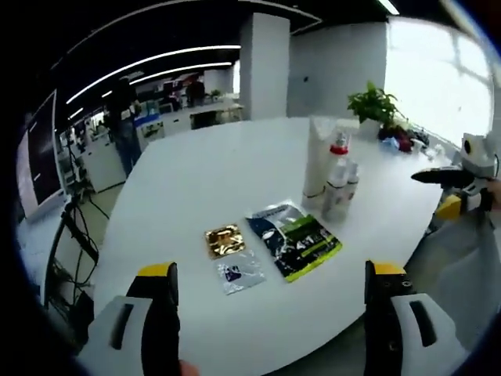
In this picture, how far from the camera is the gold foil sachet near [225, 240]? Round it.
I'd say 11 in.
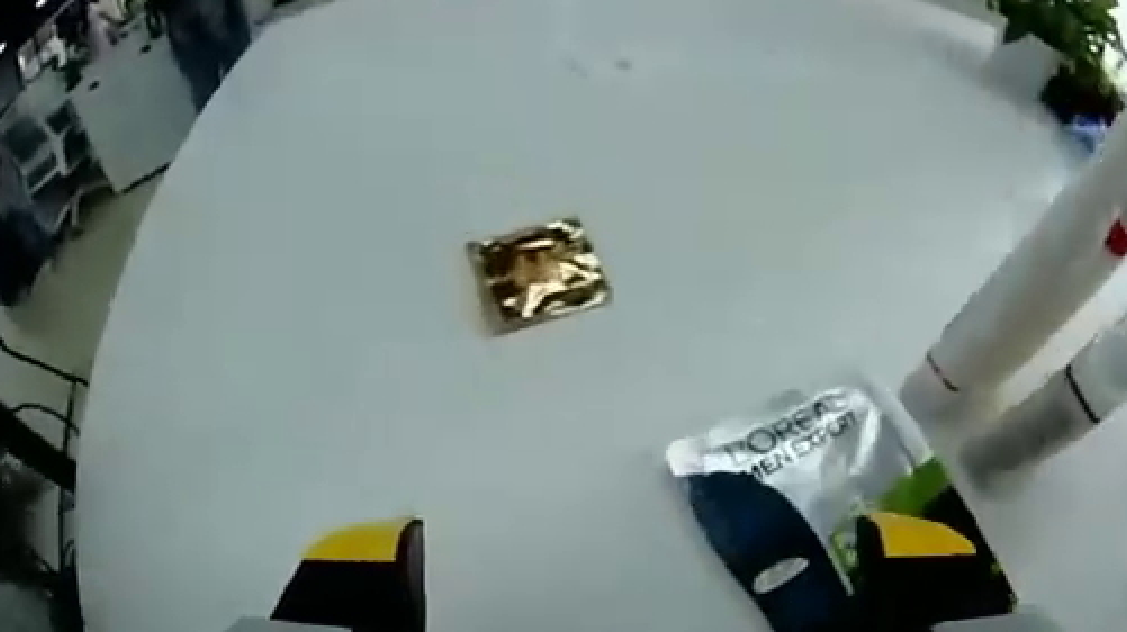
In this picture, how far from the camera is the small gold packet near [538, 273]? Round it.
I'd say 9 in.
